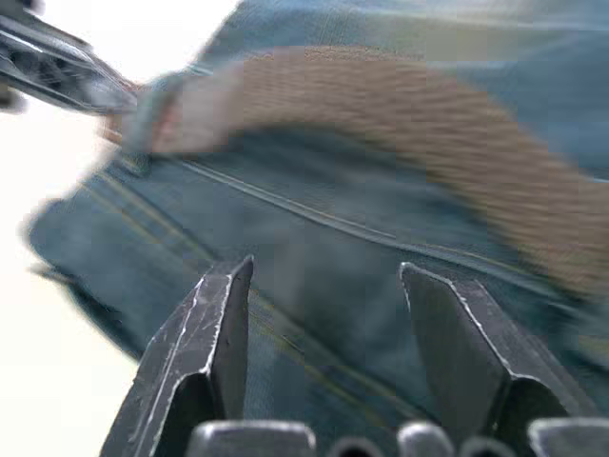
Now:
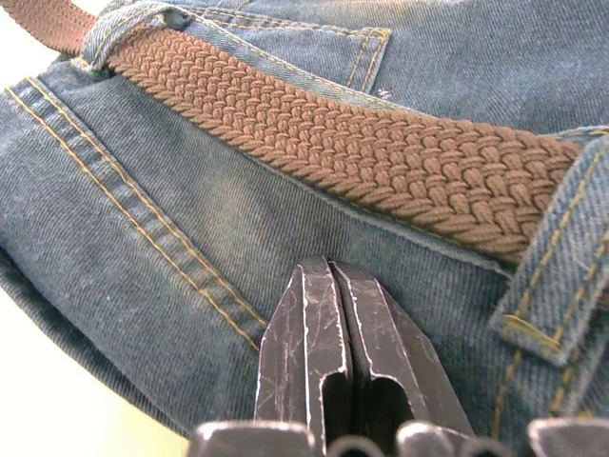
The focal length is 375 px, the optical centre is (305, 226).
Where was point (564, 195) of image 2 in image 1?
out of view
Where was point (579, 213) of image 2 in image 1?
out of view
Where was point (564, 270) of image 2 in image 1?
out of view
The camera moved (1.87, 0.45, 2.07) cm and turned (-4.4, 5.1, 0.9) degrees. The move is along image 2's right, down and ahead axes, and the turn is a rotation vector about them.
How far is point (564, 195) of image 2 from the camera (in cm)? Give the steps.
In image 1: out of view, so can't triangulate
Estimated depth: about 7.1 cm
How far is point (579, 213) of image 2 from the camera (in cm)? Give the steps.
In image 1: out of view, so can't triangulate
Estimated depth: about 6.8 cm
